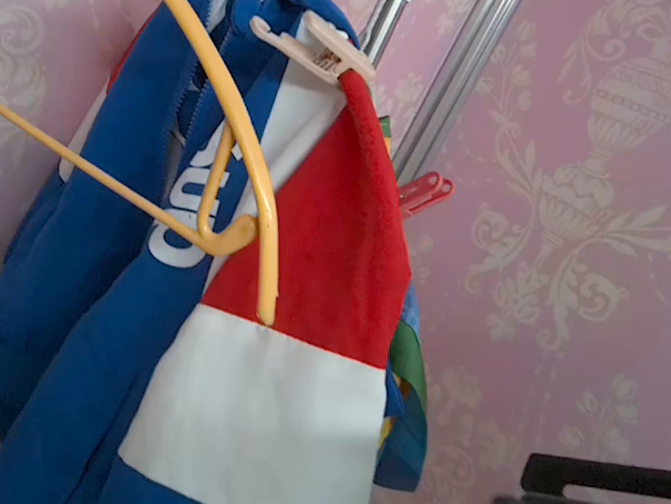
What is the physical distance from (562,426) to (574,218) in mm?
215

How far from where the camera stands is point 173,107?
447 millimetres

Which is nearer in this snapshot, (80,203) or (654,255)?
(80,203)

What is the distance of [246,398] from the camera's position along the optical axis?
1.036 ft

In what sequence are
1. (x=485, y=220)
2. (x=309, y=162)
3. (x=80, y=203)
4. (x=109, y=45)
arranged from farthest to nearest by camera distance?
(x=485, y=220), (x=109, y=45), (x=80, y=203), (x=309, y=162)

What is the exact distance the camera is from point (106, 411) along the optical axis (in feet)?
1.206

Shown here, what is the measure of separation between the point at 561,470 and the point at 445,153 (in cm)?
63.9

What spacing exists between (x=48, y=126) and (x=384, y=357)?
15.68 inches

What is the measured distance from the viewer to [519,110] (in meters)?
0.855

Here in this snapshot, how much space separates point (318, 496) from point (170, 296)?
0.413 ft

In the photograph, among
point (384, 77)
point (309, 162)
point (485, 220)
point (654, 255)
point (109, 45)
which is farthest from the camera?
point (485, 220)

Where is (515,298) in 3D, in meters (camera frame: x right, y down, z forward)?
(0.199, 0.046, 0.849)

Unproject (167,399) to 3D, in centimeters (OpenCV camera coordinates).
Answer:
(-8.6, 6.9, 32.2)

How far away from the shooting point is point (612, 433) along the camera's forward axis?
0.779 meters

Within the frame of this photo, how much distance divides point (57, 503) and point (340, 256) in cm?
22.2

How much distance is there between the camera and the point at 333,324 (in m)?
0.318

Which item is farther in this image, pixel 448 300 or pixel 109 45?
pixel 448 300

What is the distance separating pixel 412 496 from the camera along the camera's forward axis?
0.914 m

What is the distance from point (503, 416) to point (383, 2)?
529 mm

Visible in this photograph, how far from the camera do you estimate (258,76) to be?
0.367 meters

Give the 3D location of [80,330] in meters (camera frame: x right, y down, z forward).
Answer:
(-0.158, 0.046, 0.378)

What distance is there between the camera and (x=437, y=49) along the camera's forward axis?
0.860 meters
